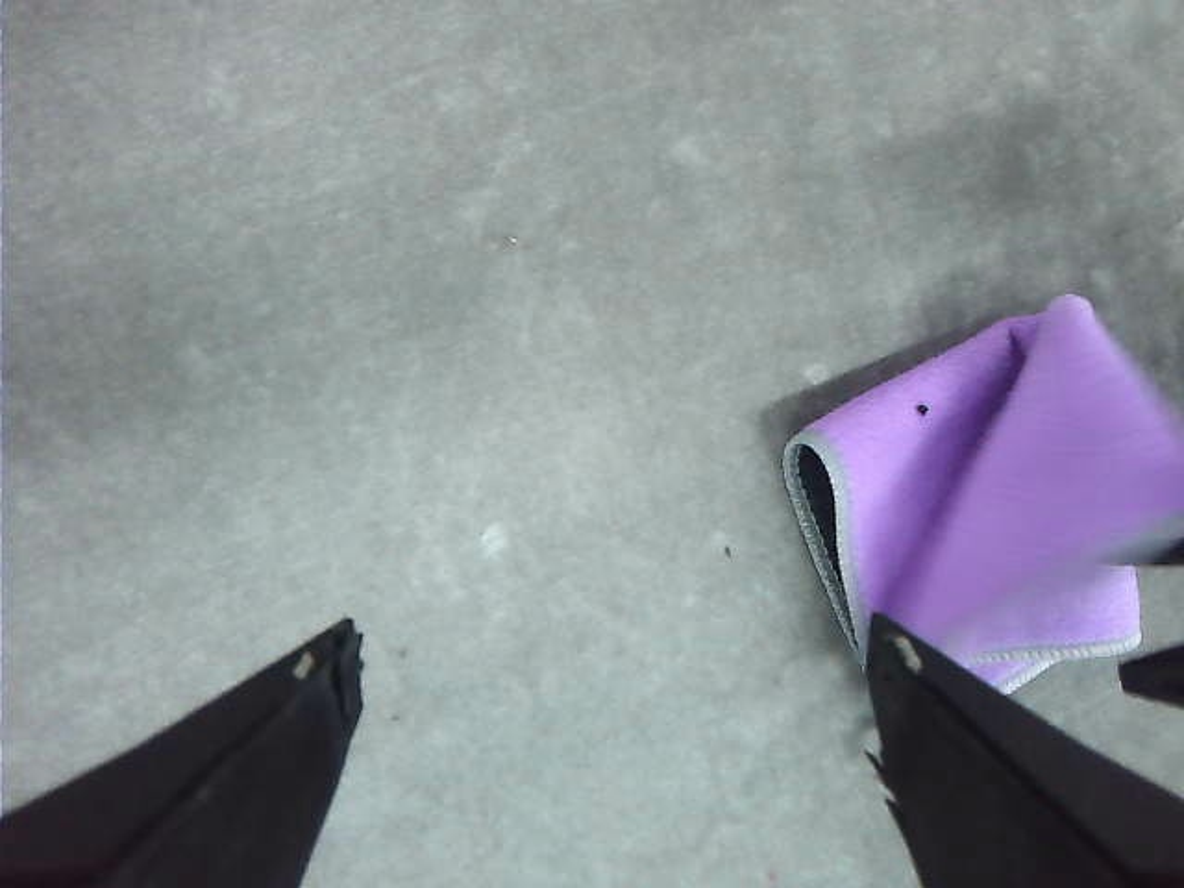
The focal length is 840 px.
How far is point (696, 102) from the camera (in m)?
0.289
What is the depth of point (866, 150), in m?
0.305
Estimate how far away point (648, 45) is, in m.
0.285
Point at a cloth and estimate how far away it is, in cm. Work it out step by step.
Pixel: (981, 498)
Endpoints: (941, 356), (1068, 658)
Span in the image = √((1068 − 941)² + (658 − 356)²) = 328 px
Real span ≈ 11.7 cm
Depth = focal length × real span / span in the image = 840 × 11.7 / 328 = 30.0 cm
